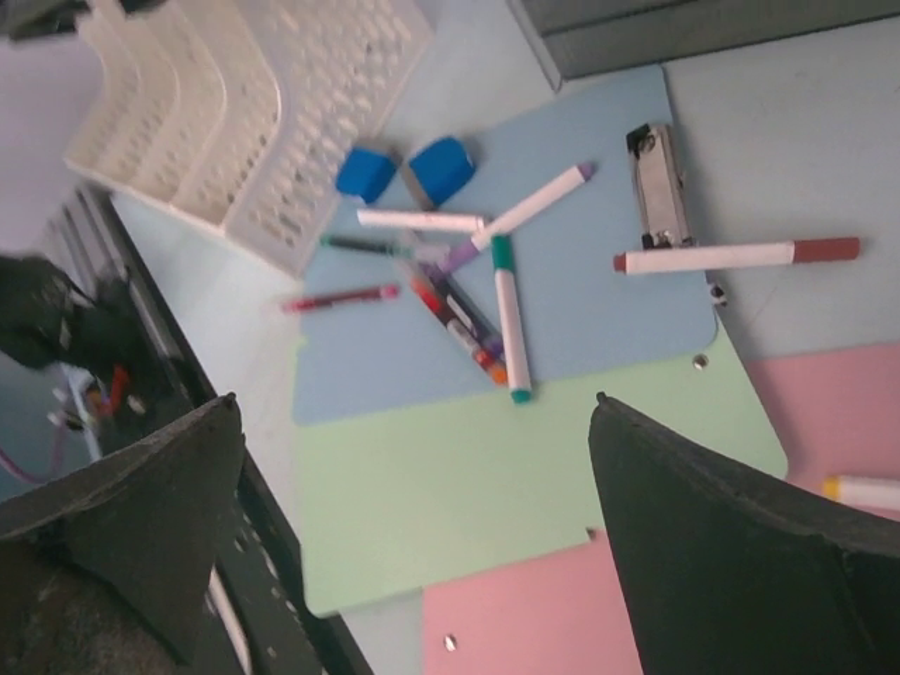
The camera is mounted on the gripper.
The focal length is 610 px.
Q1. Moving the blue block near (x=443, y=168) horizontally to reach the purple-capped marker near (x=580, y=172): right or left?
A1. Right.

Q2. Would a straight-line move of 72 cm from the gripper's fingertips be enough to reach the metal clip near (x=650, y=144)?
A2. Yes.

